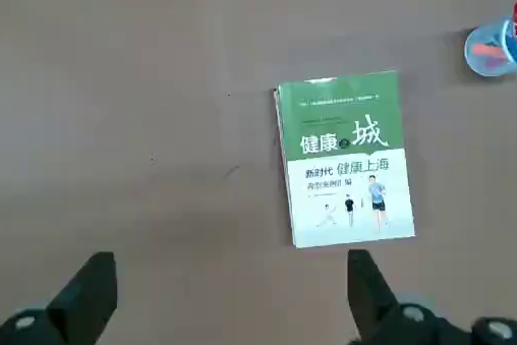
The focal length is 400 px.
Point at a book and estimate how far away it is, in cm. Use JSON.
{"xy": [340, 123], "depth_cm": 56.8}
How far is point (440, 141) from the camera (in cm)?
61.0
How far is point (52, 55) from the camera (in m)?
0.615
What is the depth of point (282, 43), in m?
0.614
